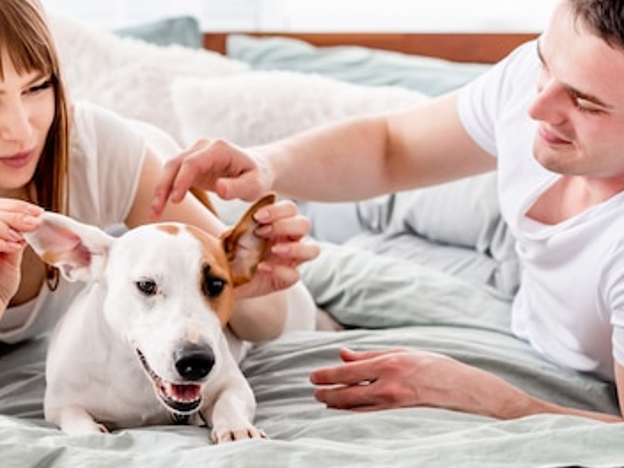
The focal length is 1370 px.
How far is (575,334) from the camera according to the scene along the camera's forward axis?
73.0 inches

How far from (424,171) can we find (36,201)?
0.65m

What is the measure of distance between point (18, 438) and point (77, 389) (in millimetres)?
185

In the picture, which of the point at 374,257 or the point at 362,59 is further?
the point at 362,59

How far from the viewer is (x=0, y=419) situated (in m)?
1.56

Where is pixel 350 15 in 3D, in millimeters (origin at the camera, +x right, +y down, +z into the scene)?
(98, -563, 3510)

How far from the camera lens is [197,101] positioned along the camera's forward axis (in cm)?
280

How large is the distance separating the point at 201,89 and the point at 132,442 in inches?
56.6

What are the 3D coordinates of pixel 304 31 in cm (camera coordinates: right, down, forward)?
(-2, -52, 348)

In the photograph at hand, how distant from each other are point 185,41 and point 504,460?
6.81 ft

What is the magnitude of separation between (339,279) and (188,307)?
0.78m

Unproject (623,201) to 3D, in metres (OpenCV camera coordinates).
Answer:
(0.39, -0.04, 1.71)

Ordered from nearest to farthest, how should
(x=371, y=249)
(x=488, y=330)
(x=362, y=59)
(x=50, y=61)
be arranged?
(x=50, y=61), (x=488, y=330), (x=371, y=249), (x=362, y=59)

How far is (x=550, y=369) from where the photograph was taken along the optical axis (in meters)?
1.88

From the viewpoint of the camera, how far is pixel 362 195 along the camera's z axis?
2133 mm

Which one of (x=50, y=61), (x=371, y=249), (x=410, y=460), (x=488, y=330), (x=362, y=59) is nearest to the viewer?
(x=410, y=460)

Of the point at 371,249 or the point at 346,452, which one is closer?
the point at 346,452

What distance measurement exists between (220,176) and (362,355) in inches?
11.8

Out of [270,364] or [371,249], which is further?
[371,249]

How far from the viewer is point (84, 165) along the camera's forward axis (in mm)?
1841

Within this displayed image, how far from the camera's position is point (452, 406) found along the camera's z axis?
1666 mm

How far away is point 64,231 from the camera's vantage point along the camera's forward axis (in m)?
1.54

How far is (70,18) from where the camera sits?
9.78 ft
